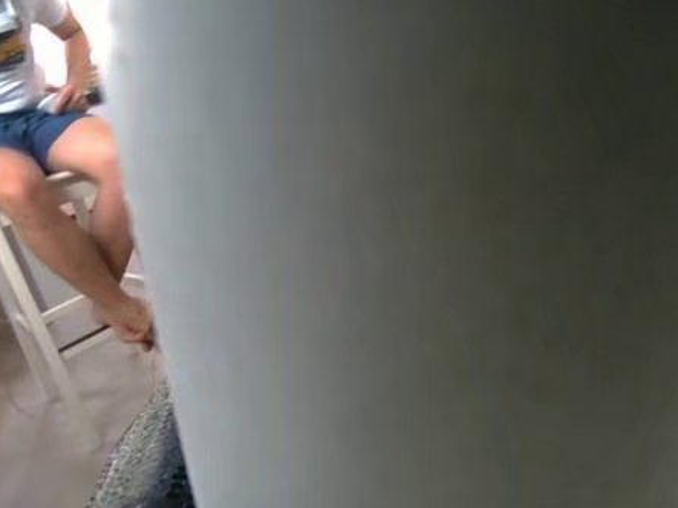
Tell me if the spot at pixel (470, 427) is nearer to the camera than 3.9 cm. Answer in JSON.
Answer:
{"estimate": false}
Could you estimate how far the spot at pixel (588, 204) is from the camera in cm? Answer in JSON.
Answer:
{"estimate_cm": 4}
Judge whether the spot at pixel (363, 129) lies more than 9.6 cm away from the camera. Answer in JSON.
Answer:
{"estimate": false}
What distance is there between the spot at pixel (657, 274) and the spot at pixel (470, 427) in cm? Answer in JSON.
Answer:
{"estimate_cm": 2}
